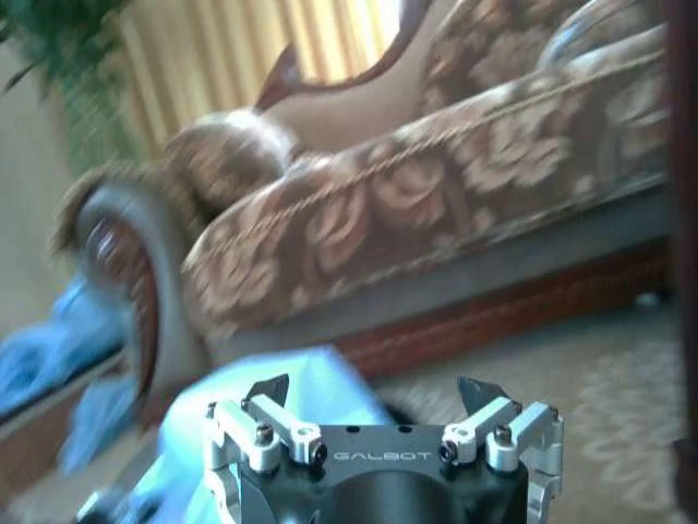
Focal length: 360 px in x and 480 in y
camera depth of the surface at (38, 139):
221.3 centimetres
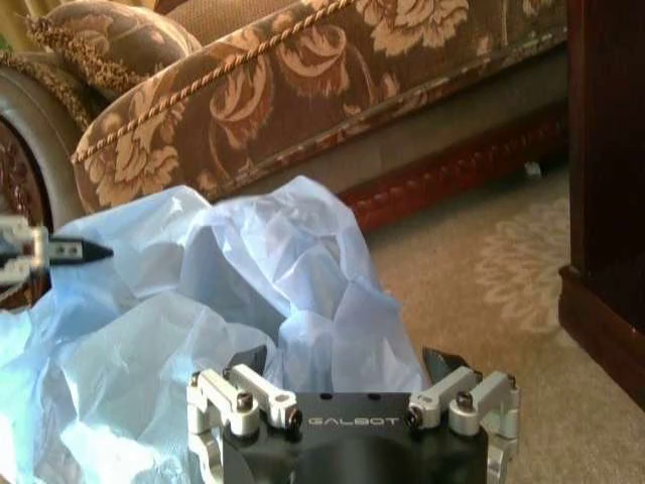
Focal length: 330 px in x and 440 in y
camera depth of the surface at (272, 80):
63.5 centimetres
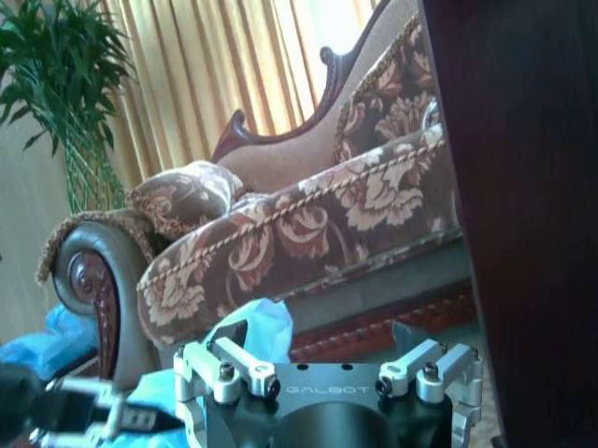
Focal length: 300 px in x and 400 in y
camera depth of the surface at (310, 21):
221.5 centimetres
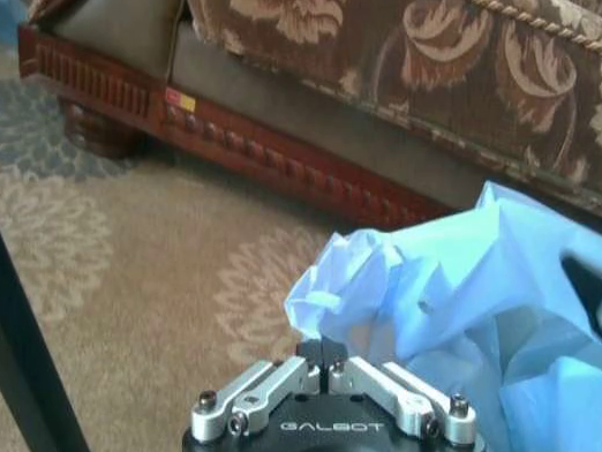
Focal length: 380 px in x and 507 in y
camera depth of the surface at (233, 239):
71.6 centimetres
